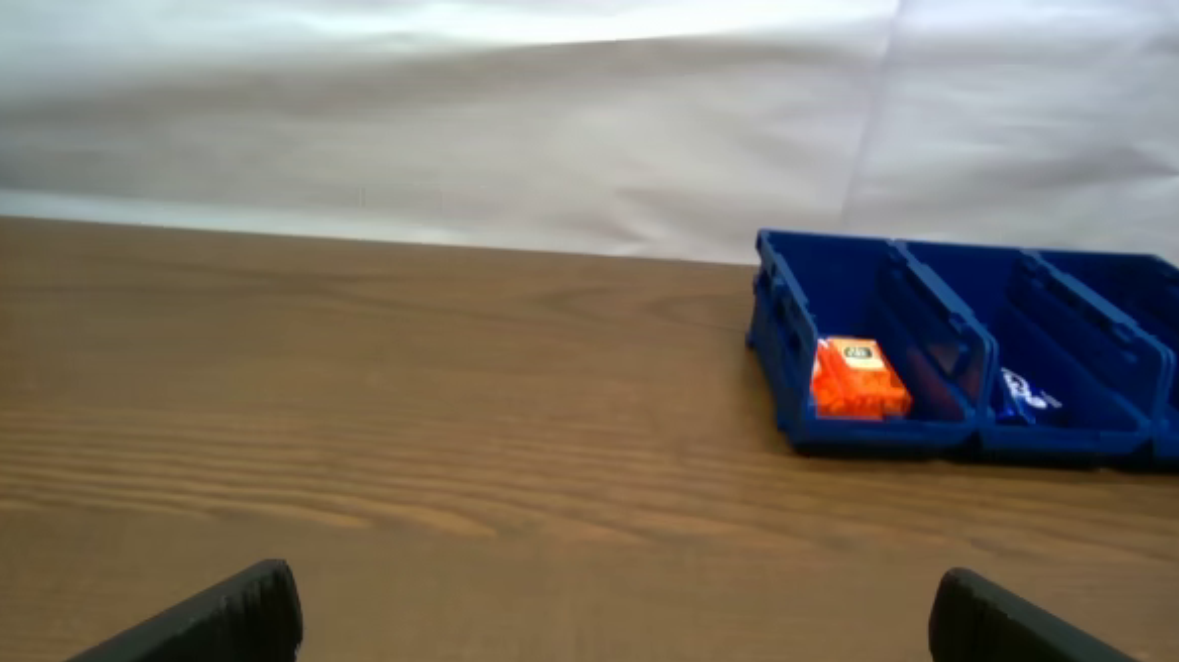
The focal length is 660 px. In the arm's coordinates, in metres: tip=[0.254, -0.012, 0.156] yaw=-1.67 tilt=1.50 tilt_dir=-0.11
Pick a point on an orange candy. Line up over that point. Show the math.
Orange candy: at (854, 386)
Going straight down, the gripper lands: below the picture
Gap right in the picture ≈ 0.140 m
Gap up in the picture ≈ 0.261 m
Picture right, in the arm's axes = (cos(yaw), sin(yaw)) = (cos(-1.67), sin(-1.67)) = (-0.099, -0.995)
Picture up, in the arm's axes = (-sin(yaw), cos(yaw)) = (0.995, -0.099)
Move = gap right * picture right + gap up * picture up = 0.140 * (-0.099, -0.995) + 0.261 * (0.995, -0.099) = (0.246, -0.165) m
New position = tip + move = (0.254, -0.012) + (0.246, -0.165) = (0.500, -0.177) m
Distance to move = sqrt(0.246^2 + (-0.165)^2) = 0.296 m
Lined up before the move (within 0.02 m)? 0.296 >= 0.02, so no
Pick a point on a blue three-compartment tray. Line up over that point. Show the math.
Blue three-compartment tray: at (1103, 323)
Going straight down, the gripper lands: below the picture
Gap right in the picture ≈ 0.289 m
Gap up in the picture ≈ 0.298 m
Picture right, in the arm's axes = (cos(yaw), sin(yaw)) = (cos(-1.67), sin(-1.67)) = (-0.099, -0.995)
Picture up, in the arm's axes = (-sin(yaw), cos(yaw)) = (0.995, -0.099)
Move = gap right * picture right + gap up * picture up = 0.289 * (-0.099, -0.995) + 0.298 * (0.995, -0.099) = (0.268, -0.317) m
New position = tip + move = (0.254, -0.012) + (0.268, -0.317) = (0.522, -0.329) m
Distance to move = sqrt(0.268^2 + (-0.317)^2) = 0.415 m
Lined up before the move (within 0.02 m)? 0.415 >= 0.02, so no
